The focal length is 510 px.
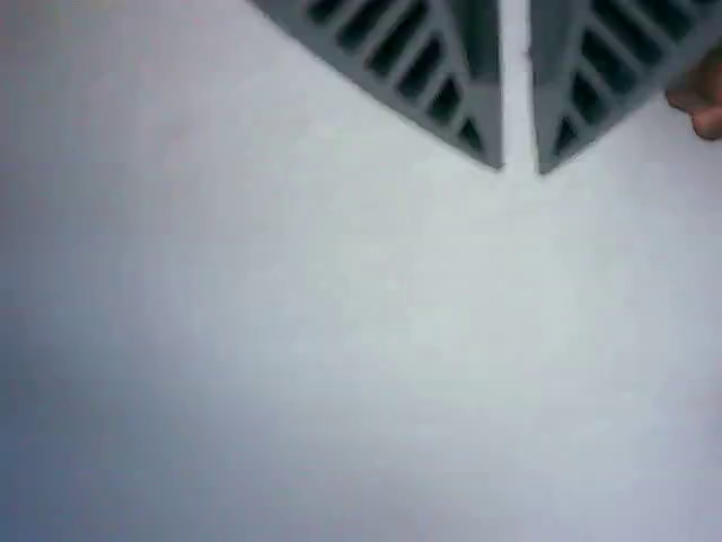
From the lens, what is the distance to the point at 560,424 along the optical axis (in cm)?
17.5

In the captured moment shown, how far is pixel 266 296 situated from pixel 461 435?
3.28 inches

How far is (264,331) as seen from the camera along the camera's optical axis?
18.3cm

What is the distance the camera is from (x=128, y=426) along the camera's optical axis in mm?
166

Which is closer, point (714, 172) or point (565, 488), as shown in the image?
point (565, 488)

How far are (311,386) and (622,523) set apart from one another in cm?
10.7

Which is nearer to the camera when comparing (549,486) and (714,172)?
(549,486)

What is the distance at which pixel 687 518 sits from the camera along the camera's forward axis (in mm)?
162

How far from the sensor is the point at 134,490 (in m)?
0.158

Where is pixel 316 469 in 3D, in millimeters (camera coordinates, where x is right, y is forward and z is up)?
(-10, 163, -65)

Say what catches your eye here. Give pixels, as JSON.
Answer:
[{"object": "copper bolt", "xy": [701, 104]}]

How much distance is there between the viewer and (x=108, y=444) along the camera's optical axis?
16.3cm

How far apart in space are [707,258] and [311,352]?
0.163 metres

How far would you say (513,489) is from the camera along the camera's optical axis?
0.164 metres

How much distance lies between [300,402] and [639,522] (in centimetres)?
11.4

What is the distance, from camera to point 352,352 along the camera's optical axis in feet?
0.595

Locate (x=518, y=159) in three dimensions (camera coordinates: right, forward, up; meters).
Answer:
(0.074, 0.225, 0.046)
